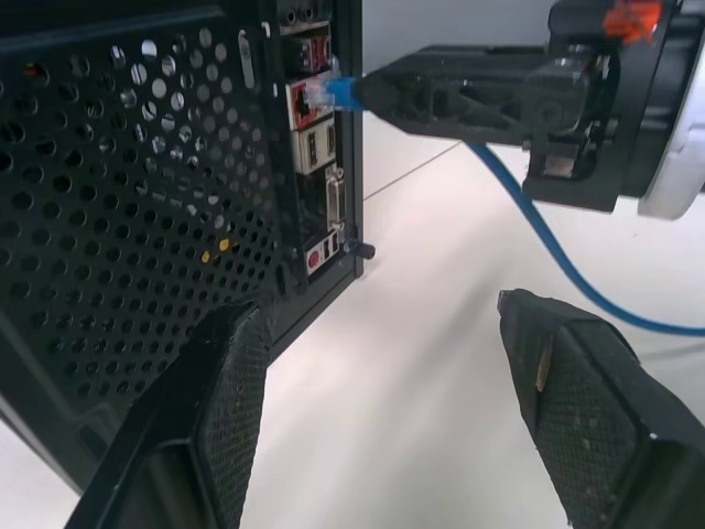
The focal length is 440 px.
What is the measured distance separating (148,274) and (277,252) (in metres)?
0.068

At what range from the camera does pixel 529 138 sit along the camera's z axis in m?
0.131

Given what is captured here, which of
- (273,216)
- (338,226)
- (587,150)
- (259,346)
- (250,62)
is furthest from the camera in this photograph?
(338,226)

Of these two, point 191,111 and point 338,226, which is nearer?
point 191,111

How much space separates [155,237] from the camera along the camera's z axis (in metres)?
0.149

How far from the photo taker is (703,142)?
0.348ft

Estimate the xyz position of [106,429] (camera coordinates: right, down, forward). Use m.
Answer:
(-0.088, 0.058, 0.153)

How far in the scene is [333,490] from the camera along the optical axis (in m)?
0.178

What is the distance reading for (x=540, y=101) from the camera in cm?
12.3

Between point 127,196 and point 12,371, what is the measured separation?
0.195 ft

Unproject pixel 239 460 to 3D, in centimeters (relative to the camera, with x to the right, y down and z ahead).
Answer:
(-1.9, 3.3, 7.4)

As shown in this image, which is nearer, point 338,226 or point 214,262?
point 214,262

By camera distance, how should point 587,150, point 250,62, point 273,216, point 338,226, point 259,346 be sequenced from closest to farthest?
point 259,346 < point 587,150 < point 250,62 < point 273,216 < point 338,226

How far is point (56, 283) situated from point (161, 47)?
77 mm

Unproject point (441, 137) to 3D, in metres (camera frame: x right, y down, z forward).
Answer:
(0.030, -0.045, 0.149)

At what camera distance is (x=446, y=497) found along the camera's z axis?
0.573 feet

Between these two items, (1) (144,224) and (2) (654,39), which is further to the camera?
(1) (144,224)

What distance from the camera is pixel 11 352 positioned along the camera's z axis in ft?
0.393

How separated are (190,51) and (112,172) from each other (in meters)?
0.046

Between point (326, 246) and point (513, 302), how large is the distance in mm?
157

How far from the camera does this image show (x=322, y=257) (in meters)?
0.245

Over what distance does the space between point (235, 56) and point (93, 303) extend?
9.7 cm

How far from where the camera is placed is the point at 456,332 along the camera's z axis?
9.80 inches
